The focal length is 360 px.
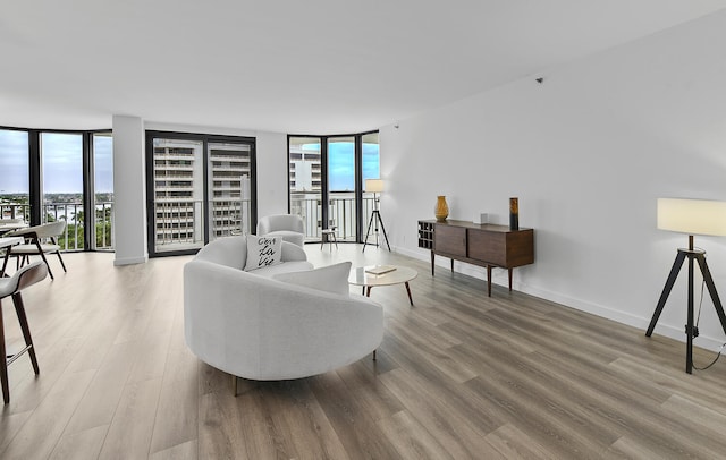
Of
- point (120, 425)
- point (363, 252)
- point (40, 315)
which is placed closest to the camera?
point (120, 425)

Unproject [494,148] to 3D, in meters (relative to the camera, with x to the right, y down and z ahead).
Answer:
(1.70, -1.05, 4.64)

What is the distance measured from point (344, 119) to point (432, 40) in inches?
134

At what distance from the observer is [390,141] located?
701cm

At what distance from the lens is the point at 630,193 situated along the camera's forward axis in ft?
10.6

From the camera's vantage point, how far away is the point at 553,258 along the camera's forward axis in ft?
13.0

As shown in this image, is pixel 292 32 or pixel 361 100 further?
pixel 361 100

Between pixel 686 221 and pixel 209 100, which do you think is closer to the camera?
pixel 686 221

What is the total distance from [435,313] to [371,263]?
255 centimetres

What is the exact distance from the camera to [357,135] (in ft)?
25.9

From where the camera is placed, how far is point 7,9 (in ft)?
8.41

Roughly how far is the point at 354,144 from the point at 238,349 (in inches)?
257

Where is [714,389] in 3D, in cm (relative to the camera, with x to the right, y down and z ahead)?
(218, 99, 221)

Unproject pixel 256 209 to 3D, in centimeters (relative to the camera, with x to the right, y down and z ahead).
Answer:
(-222, -44, 746)

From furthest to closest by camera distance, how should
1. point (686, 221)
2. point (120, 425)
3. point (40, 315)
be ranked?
point (40, 315)
point (686, 221)
point (120, 425)

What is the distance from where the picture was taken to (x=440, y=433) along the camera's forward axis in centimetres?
180

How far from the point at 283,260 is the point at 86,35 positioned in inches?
106

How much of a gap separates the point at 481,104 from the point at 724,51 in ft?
7.97

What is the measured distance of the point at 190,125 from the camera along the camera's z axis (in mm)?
6730

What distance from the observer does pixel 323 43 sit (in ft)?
10.4

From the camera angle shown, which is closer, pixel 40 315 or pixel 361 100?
pixel 40 315

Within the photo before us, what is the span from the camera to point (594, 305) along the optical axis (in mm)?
3551

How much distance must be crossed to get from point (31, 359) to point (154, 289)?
217 centimetres
